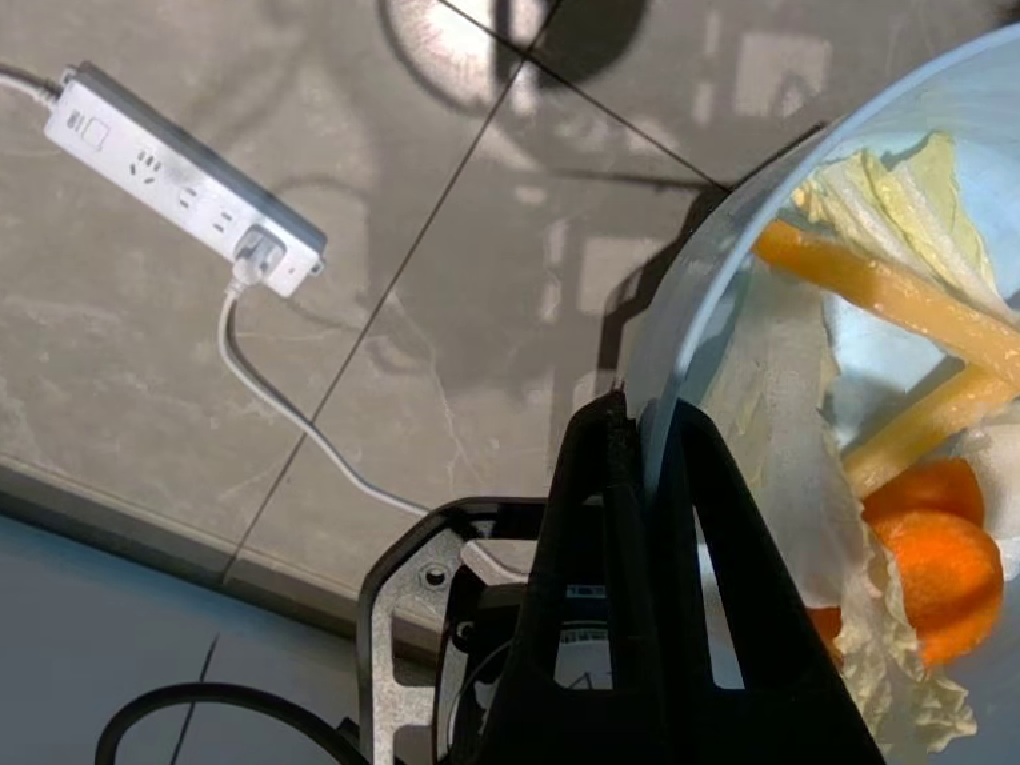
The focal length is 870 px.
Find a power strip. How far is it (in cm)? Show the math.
Position in the image: (104, 127)
Opposite edges: (162, 215), (209, 148)
Apparent span = √((209 − 162)² + (215 − 148)²) = 82 px
Actual span ≈ 6.3 cm
Distance = focal length × actual span / apparent span = 870 × 6.3 / 82 = 66.8 cm
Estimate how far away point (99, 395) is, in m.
0.82
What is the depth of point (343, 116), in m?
0.66
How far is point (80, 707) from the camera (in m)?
0.76
